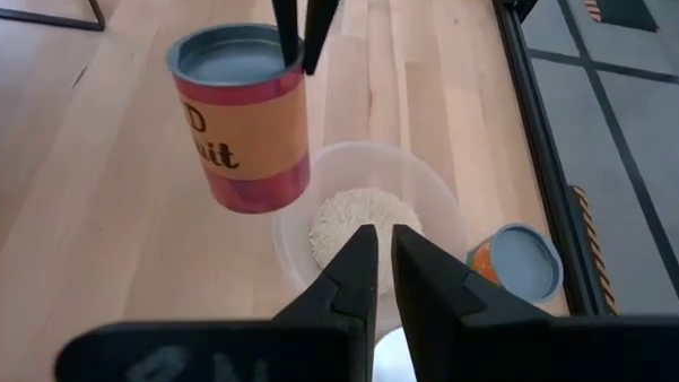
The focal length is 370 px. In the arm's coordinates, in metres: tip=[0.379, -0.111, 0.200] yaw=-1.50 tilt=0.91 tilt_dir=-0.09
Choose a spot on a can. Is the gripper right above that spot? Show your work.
Can: pixel (241, 89)
Spot straight below the gripper: (310, 342)
Gap right in the image: about -0.055 m
Gap up in the image: about 0.076 m
Image right, in the arm's axes = (cos(yaw), sin(yaw)) = (cos(-1.50), sin(-1.50)) = (0.071, -0.997)
Image up, in the arm's axes = (-sin(yaw), cos(yaw)) = (0.997, 0.071)
Move = gap right * image right + gap up * image up = -0.055 * (0.071, -0.997) + 0.076 * (0.997, 0.071) = (0.072, 0.060) m
New position = tip + move = (0.379, -0.111) + (0.072, 0.060) = (0.451, -0.051) m
Distance to move = sqrt(0.072^2 + 0.060^2) = 0.094 m
Lined up (within 0.02 m)? 0.094 >= 0.02, so no
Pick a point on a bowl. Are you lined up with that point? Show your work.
Bowl: pixel (354, 165)
Spot straight below the gripper: (310, 342)
Gap right in the image: about 0.030 m
Gap up in the image: about 0.154 m
Image right, in the arm's axes = (cos(yaw), sin(yaw)) = (cos(-1.50), sin(-1.50)) = (0.071, -0.997)
Image up, in the arm's axes = (-sin(yaw), cos(yaw)) = (0.997, 0.071)
Move = gap right * image right + gap up * image up = 0.030 * (0.071, -0.997) + 0.154 * (0.997, 0.071) = (0.156, -0.019) m
New position = tip + move = (0.379, -0.111) + (0.156, -0.019) = (0.535, -0.130) m
Distance to move = sqrt(0.156^2 + (-0.019)^2) = 0.157 m
Lined up (within 0.02 m)? 0.157 >= 0.02, so no
